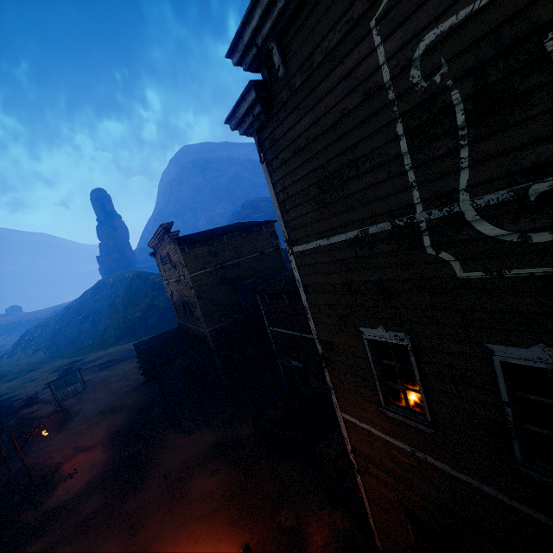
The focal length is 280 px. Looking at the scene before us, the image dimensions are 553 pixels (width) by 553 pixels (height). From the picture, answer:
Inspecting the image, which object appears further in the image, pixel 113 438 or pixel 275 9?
pixel 113 438

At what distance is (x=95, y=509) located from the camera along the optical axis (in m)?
12.9

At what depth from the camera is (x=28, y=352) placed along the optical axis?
219 feet

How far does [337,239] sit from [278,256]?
58.8ft

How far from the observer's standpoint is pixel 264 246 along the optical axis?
22094mm

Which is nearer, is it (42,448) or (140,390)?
(42,448)

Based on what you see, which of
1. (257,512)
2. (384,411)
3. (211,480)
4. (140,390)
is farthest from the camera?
(140,390)

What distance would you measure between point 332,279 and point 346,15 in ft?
12.5

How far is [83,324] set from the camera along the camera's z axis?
68.1 meters

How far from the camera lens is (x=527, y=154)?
2.55 metres

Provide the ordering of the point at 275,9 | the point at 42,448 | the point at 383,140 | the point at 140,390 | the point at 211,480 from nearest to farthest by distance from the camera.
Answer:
1. the point at 383,140
2. the point at 275,9
3. the point at 211,480
4. the point at 42,448
5. the point at 140,390

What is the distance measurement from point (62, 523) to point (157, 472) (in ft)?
13.9

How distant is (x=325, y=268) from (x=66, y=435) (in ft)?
87.9

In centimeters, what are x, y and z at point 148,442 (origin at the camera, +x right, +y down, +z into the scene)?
(-792, 1026, 1706)

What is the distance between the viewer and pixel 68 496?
14.4 m

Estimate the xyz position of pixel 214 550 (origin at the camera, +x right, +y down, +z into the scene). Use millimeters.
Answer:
(-2098, 9317, 9391)

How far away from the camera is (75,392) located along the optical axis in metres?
31.3

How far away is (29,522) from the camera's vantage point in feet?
44.1

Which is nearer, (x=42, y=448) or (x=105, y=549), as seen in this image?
(x=105, y=549)

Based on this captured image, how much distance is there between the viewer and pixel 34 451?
20.5 meters

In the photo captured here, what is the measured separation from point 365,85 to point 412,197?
159cm

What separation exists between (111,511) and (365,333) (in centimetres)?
1521

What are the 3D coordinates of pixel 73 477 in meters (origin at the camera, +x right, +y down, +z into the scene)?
(-11.66, 11.56, 15.91)
